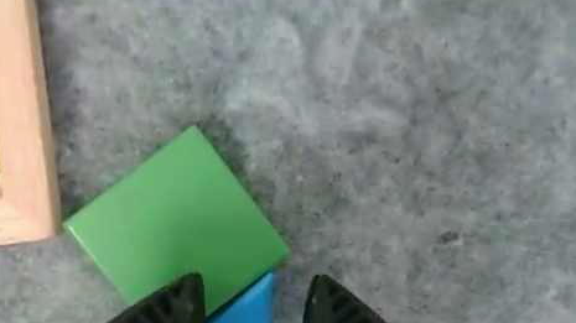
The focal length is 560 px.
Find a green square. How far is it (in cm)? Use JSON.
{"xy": [178, 217], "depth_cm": 12.0}
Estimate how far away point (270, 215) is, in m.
0.130
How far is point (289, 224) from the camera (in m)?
0.131
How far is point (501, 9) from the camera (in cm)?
12.9
